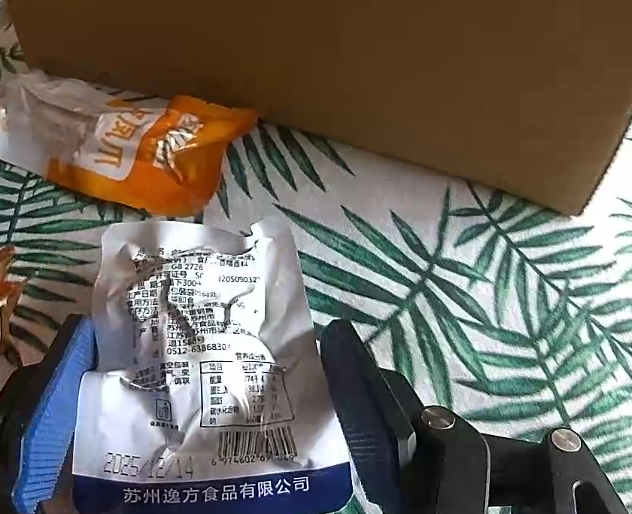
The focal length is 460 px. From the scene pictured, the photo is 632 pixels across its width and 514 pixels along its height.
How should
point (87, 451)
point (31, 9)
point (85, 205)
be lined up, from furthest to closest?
point (31, 9)
point (85, 205)
point (87, 451)

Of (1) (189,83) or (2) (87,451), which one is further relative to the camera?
(1) (189,83)

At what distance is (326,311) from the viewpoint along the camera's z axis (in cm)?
14.1

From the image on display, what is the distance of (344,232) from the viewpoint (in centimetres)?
16.2

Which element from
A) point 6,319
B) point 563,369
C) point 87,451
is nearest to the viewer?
point 87,451

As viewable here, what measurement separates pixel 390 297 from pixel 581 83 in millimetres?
100

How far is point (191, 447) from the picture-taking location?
0.311ft

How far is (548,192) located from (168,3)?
174 millimetres

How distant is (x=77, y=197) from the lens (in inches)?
6.26

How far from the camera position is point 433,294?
149 millimetres

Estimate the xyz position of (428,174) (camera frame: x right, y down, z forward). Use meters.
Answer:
(0.047, -0.032, 0.186)

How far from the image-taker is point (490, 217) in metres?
0.174

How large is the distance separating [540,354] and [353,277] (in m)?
0.069

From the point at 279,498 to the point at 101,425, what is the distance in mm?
44

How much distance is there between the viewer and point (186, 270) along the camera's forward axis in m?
0.114

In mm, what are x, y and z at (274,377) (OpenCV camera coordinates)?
(-9, 29, 108)

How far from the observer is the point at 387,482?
7.6 cm

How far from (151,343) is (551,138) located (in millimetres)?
152

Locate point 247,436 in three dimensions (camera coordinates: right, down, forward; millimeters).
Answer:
(-14, 41, 99)

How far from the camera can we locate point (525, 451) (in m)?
0.079

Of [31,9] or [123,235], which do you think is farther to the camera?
[31,9]

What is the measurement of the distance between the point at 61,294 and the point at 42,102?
0.091 metres

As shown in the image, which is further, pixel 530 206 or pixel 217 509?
pixel 530 206
